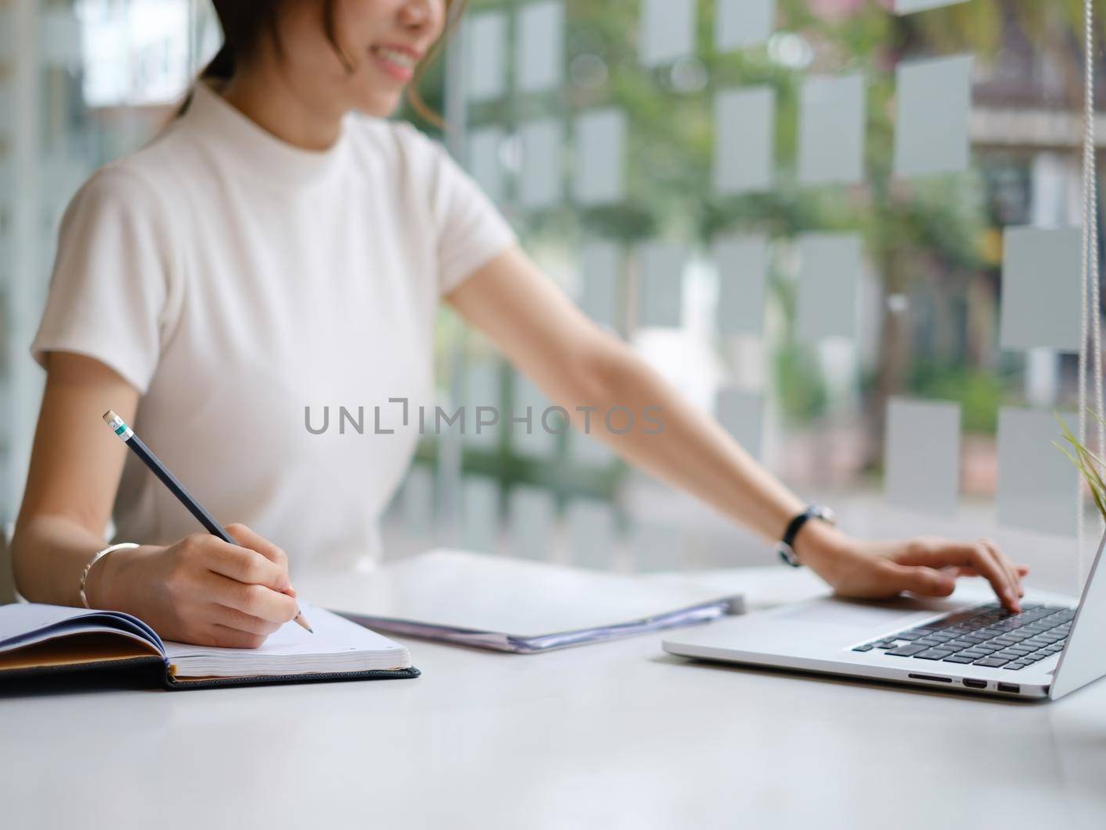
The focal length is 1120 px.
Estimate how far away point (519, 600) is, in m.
0.902
